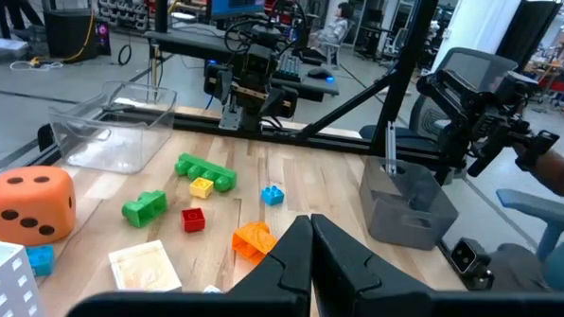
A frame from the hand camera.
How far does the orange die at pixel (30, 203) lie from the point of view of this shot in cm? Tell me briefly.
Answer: 37.6 cm or so.
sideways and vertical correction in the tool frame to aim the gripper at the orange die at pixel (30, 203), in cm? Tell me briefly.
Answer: You'd move 32.4 cm to the left and 10.9 cm down.
